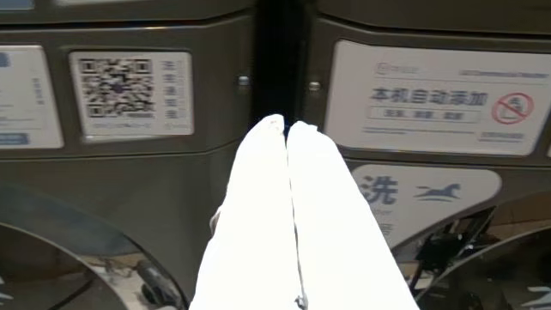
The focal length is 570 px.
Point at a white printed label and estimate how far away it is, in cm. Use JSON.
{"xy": [418, 99], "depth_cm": 49.4}
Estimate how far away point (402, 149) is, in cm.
53.0
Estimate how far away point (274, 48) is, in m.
0.547
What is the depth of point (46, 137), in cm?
51.8
